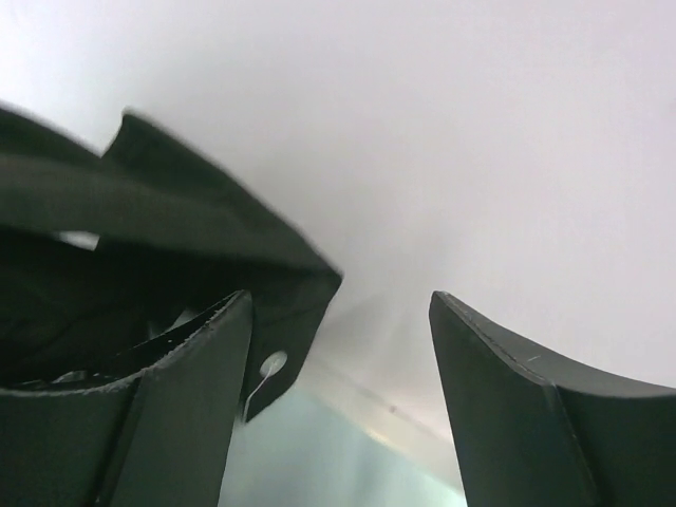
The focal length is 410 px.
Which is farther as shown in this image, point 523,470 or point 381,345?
point 381,345

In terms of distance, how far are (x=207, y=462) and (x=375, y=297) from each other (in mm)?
111

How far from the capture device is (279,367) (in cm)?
17.1

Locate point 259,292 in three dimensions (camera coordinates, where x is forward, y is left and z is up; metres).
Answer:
(0.159, 0.032, -0.014)

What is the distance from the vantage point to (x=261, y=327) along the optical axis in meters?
0.160

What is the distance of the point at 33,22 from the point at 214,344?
20.3cm

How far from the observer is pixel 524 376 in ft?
0.253

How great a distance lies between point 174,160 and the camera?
0.169 meters

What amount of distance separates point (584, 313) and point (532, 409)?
12.9 centimetres

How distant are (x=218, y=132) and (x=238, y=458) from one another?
145 mm

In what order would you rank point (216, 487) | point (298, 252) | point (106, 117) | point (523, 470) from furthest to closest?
point (106, 117) > point (298, 252) > point (216, 487) > point (523, 470)

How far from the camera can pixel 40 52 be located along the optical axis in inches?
7.99

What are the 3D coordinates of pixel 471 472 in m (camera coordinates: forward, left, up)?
(0.106, -0.033, -0.056)

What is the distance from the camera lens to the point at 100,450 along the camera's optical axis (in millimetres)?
60

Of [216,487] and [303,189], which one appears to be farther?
[303,189]

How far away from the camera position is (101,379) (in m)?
0.075

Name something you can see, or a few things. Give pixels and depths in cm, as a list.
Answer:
- small white button (271, 364): 16.8 cm

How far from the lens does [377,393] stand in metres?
0.213
